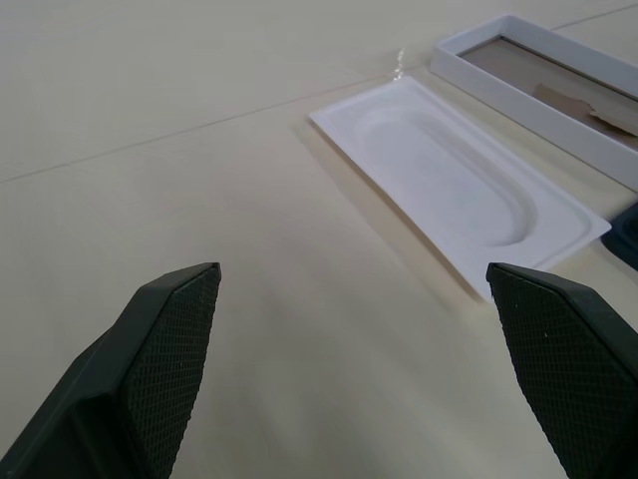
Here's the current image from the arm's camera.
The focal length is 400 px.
Question: Does the camera see pixel (x=623, y=136) at a greater distance than pixel (x=198, y=343)? (yes/no)
Answer: Yes.

Question: Does the camera see pixel (x=569, y=245) at a greater distance than pixel (x=134, y=322)? (yes/no)
Answer: Yes.

Question: Does the camera see pixel (x=570, y=152) at a greater distance than pixel (x=537, y=341)? (yes/no)
Answer: Yes.

Question: What is the depth value of pixel (x=459, y=167)? Report lengths in cm.
Answer: 24.5

Question: I'd like to know the distance between pixel (x=623, y=136) and pixel (x=537, y=341). Report lengths in cm.
Answer: 26.0

Question: Tell me how far it is between pixel (x=569, y=245) and pixel (x=459, y=167). Report lengths in cm.
Answer: 7.7

Question: Next, the distance between pixel (x=570, y=152) and pixel (x=198, y=343). Report lengths in cm.
Answer: 26.7

